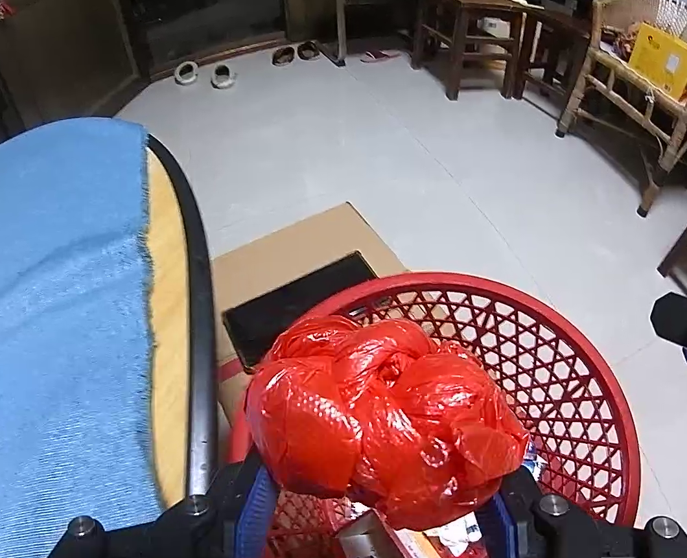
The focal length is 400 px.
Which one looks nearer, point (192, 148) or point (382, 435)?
point (382, 435)

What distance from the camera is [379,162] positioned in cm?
131.9

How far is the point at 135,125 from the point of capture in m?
0.352

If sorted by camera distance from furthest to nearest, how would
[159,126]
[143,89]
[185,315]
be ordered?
[143,89] → [159,126] → [185,315]

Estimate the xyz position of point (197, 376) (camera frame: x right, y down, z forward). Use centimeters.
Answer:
(-6.8, 4.4, 17.3)

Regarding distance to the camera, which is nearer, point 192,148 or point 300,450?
point 300,450

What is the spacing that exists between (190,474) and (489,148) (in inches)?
58.51

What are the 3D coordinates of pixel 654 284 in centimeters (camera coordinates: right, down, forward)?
(95.1, -1.4, 95.4)

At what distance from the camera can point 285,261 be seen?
44.5 centimetres

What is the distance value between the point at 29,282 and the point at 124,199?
9.4cm

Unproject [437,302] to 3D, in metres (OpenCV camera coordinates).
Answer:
(0.065, 0.016, 0.271)

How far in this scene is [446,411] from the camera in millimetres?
77

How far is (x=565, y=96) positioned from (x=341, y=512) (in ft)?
5.748

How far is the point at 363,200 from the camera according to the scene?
119.8cm

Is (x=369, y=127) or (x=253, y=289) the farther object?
(x=369, y=127)

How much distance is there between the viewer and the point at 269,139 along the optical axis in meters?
1.466

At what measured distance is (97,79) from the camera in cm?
164.0

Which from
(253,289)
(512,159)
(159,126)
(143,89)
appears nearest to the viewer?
(253,289)

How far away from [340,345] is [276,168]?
1.318 metres

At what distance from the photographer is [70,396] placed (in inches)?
6.51

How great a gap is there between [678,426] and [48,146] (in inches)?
52.94

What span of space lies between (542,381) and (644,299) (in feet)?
3.223

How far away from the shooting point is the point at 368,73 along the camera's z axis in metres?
1.830
